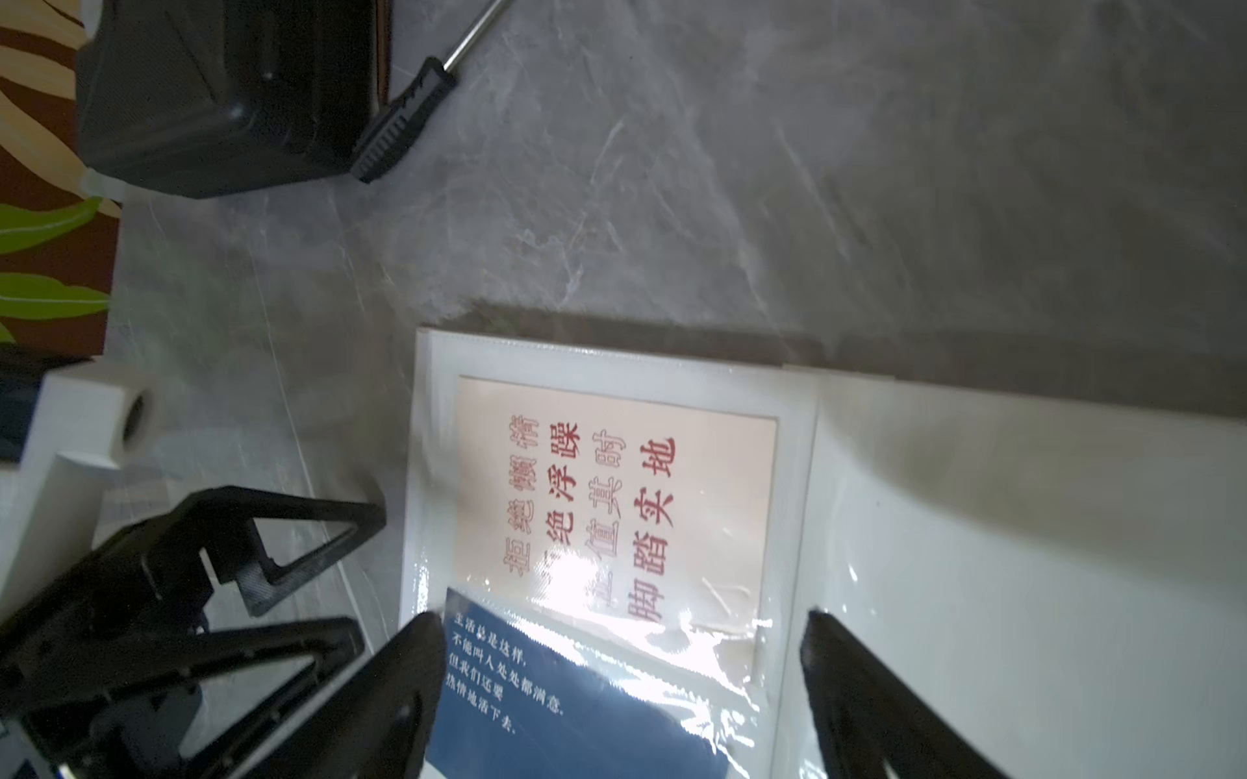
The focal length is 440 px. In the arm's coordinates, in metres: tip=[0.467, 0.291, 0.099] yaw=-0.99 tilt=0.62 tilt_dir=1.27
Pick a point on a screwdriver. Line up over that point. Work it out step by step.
Screwdriver: at (396, 128)
Spot straight below the gripper: (707, 534)
Gap right in the picture ≈ -0.157 m
Gap up in the picture ≈ 0.172 m
Picture right, in the arm's axes = (cos(yaw), sin(yaw)) = (cos(-0.99), sin(-0.99)) = (0.549, -0.836)
Picture up, in the arm's axes = (-sin(yaw), cos(yaw)) = (0.836, 0.549)
Move = gap right * picture right + gap up * picture up = -0.157 * (0.549, -0.836) + 0.172 * (0.836, 0.549) = (0.058, 0.226) m
Goal = tip + move = (0.467, 0.291) + (0.058, 0.226) = (0.525, 0.517) m
Distance to move = sqrt(0.058^2 + 0.226^2) = 0.233 m
Lined up to begin with (within 0.02 m)? 0.233 >= 0.02, so no
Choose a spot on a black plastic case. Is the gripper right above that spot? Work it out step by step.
Black plastic case: at (223, 90)
Spot straight below the gripper: (707, 534)
Gap right in the picture ≈ -0.206 m
Gap up in the picture ≈ 0.175 m
Picture right, in the arm's axes = (cos(yaw), sin(yaw)) = (cos(-0.99), sin(-0.99)) = (0.549, -0.836)
Picture up, in the arm's axes = (-sin(yaw), cos(yaw)) = (0.836, 0.549)
Move = gap right * picture right + gap up * picture up = -0.206 * (0.549, -0.836) + 0.175 * (0.836, 0.549) = (0.033, 0.268) m
Goal = tip + move = (0.467, 0.291) + (0.033, 0.268) = (0.500, 0.559) m
Distance to move = sqrt(0.033^2 + 0.268^2) = 0.270 m
Lined up (within 0.02 m)? 0.270 >= 0.02, so no
